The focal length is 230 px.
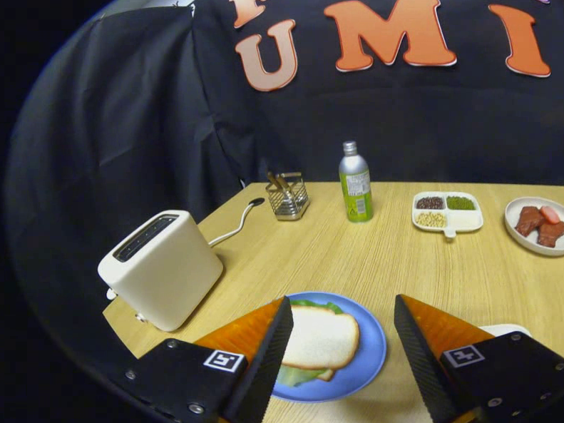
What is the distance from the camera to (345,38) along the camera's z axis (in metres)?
0.518

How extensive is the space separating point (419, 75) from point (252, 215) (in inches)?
26.55

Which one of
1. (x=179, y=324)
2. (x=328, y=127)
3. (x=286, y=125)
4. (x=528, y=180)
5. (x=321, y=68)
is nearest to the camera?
(x=179, y=324)

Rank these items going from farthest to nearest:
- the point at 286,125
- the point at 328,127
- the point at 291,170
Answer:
the point at 291,170 > the point at 286,125 > the point at 328,127

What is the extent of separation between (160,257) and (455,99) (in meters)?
0.803

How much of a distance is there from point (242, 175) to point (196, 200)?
273 millimetres

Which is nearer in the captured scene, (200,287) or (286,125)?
(200,287)

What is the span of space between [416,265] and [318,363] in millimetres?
247

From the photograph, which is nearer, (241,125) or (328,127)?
(328,127)

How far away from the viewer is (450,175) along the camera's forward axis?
0.579m

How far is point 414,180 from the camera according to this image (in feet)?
2.201

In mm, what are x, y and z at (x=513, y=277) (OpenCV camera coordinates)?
(354, 131, 218)

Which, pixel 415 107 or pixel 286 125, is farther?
pixel 286 125

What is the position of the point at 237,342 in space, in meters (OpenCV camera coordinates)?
(-0.026, 0.070, 0.095)

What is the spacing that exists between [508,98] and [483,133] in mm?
157

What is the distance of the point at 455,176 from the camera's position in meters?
0.569

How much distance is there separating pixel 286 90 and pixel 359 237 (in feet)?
2.221

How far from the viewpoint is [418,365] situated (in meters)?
0.070

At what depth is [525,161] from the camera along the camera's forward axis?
384 mm

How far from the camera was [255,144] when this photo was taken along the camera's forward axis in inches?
42.44

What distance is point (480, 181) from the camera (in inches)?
20.45

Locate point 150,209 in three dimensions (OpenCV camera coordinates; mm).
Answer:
(-595, -6, 924)

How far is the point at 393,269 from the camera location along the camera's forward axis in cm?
35.5
